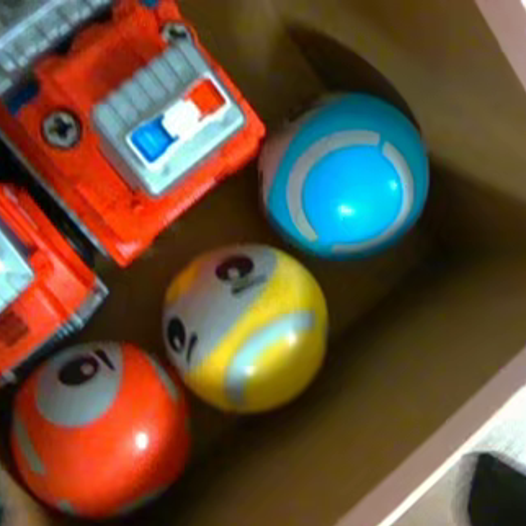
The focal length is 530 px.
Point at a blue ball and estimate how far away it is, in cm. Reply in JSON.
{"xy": [343, 164], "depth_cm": 16.5}
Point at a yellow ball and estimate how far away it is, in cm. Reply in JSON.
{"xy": [245, 309], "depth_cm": 16.6}
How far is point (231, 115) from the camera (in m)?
0.13
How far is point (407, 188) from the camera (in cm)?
16.9
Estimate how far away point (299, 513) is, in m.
0.15
